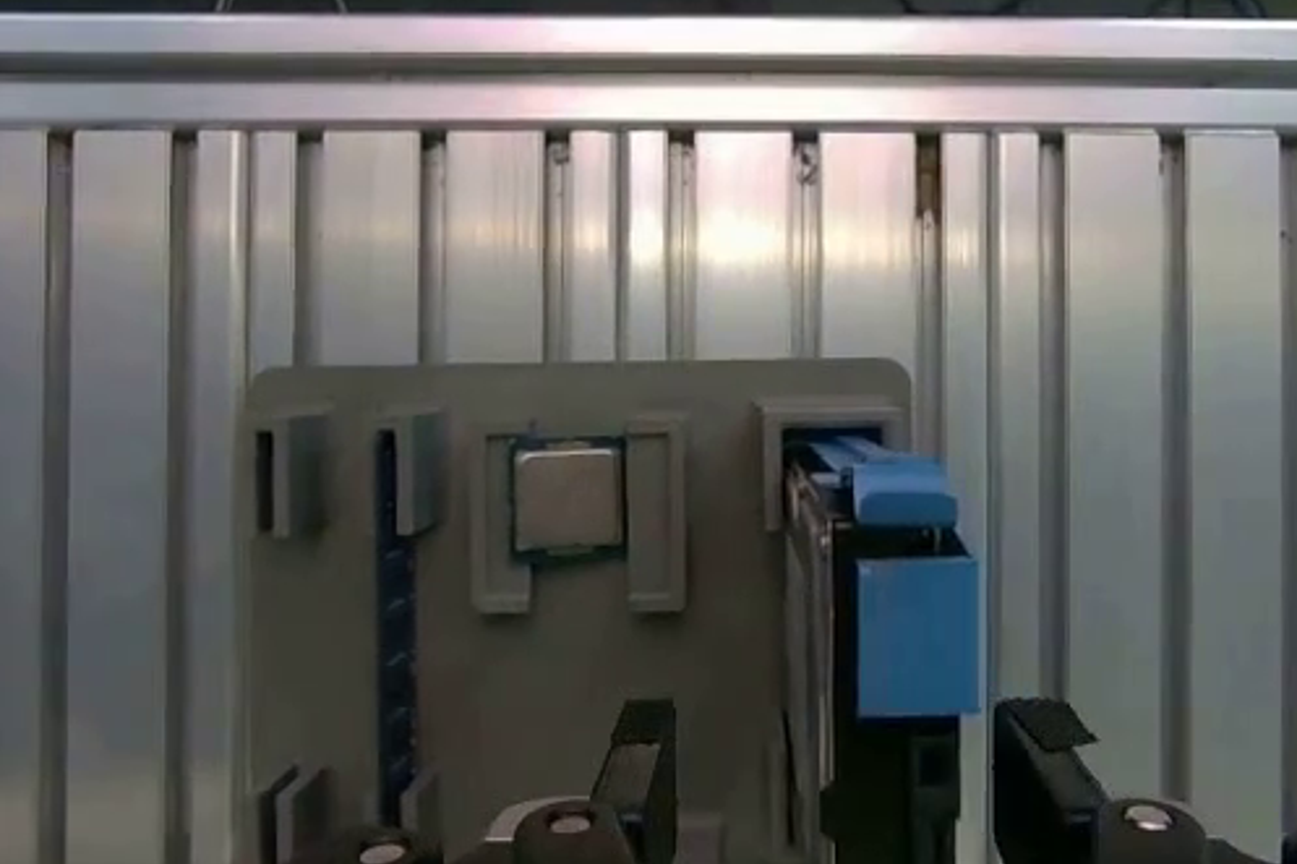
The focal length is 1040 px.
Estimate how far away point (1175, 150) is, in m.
0.342
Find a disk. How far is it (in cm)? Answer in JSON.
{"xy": [888, 606], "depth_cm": 17.2}
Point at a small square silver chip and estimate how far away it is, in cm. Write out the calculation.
Pixel: (572, 497)
Endpoints: (567, 442), (567, 554)
Size in pixels = 554 - 442 = 112 px
Actual size ≈ 3.4 cm
Depth = focal length * actual size / size in pixels = 1040 * 3.4 / 112 = 31.6 cm
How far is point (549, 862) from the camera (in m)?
0.103
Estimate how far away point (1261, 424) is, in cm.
33.6
